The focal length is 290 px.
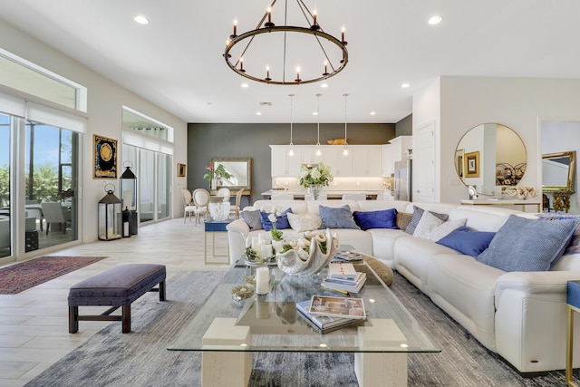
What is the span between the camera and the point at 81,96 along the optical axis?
521 cm

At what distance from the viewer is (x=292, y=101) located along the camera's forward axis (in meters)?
7.04

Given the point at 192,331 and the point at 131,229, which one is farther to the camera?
the point at 131,229

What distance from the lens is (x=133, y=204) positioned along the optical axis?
23.7 feet

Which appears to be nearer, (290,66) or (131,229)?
(290,66)

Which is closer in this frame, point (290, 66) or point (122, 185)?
point (290, 66)

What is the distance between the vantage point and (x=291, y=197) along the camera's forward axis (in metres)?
6.80

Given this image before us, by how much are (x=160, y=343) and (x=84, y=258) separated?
3.04m

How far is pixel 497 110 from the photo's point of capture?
17.3 ft

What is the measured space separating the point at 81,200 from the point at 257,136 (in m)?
5.56

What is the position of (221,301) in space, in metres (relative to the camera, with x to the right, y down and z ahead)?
(-0.41, 0.64, 1.71)

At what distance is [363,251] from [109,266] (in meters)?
3.38

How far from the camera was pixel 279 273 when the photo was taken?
7.41 ft

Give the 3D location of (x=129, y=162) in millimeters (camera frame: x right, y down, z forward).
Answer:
(-3958, -758, 7078)

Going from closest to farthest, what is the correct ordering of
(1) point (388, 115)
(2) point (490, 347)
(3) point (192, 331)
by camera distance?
(3) point (192, 331), (2) point (490, 347), (1) point (388, 115)

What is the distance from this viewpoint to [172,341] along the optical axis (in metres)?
2.06

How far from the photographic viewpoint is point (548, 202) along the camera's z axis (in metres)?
6.91

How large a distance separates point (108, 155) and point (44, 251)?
2165mm

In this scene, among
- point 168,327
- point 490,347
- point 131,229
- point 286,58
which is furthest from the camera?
point 131,229

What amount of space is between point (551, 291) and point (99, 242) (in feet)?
20.9

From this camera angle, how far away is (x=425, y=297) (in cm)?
280

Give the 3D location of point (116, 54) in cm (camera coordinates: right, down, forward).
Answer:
(-276, -221, 458)

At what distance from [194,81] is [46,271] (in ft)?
13.2
